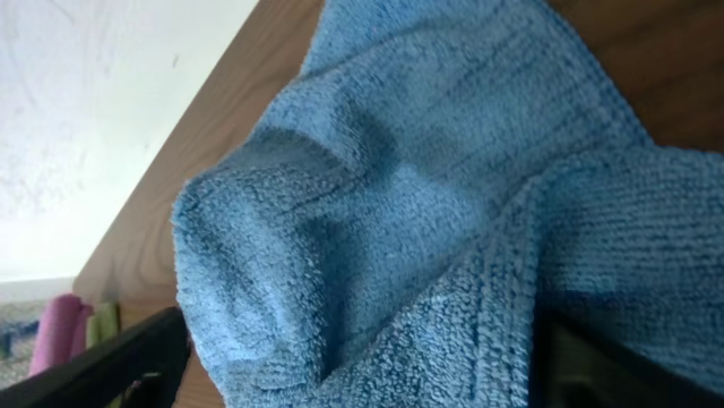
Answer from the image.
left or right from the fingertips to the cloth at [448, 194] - Right.
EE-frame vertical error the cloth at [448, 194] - Up: 2 centimetres.
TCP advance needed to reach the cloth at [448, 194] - 4 centimetres.
